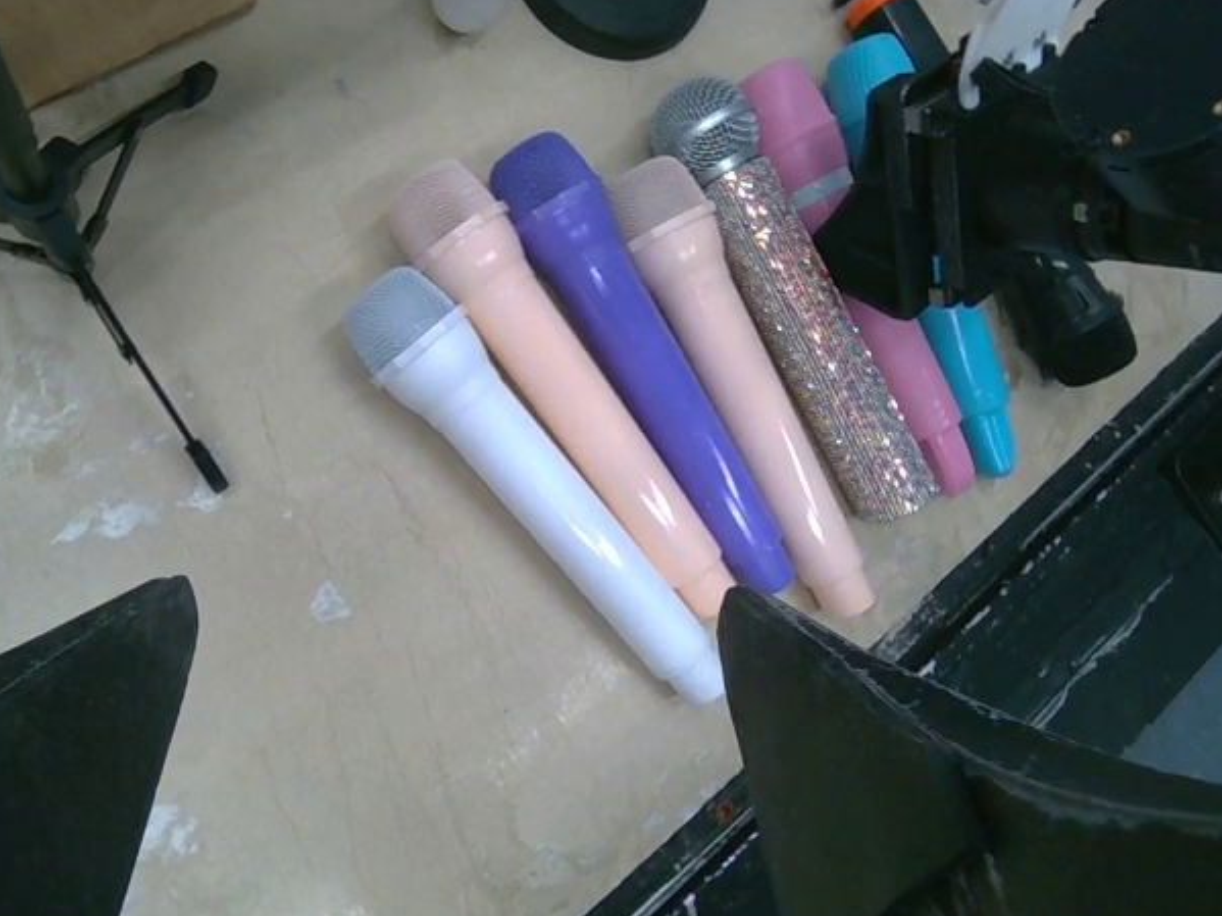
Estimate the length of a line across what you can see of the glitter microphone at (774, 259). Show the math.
Actual size ≈ 23.0 cm
Edges: (679, 85), (913, 511)
Apparent size = √((913 - 679)² + (511 - 85)²) = 486 px
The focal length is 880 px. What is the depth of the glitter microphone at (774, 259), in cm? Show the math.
Distance from the camera = focal length · actual size / apparent size = 880 · 23.0 / 486 = 41.6 cm
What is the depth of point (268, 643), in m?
0.37
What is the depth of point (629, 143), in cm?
44.3
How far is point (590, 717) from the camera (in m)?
0.40
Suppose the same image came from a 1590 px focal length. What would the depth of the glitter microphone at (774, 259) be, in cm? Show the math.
Distance from the camera = focal length · actual size / apparent size = 1590 · 23.0 / 486 = 75.2 cm
